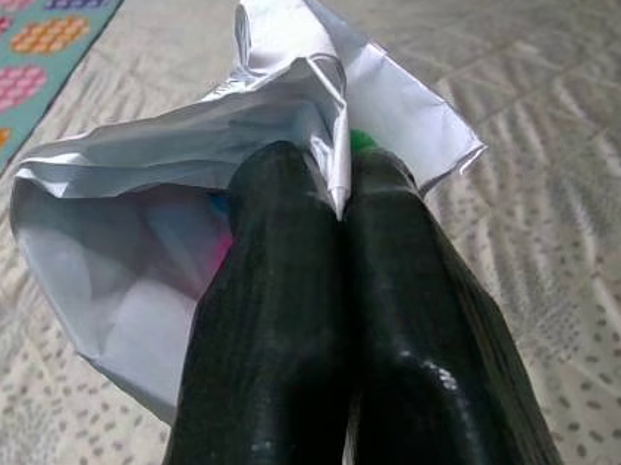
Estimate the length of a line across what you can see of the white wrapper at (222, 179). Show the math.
Physical size ≈ 8.3 cm
Opposite edges: (60, 319), (377, 46)
Size in the image = sqrt((377 - 60)^2 + (319 - 46)^2) = 418 px
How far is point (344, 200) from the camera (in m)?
0.081
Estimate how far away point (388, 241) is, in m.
0.068
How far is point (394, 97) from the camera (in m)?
0.124
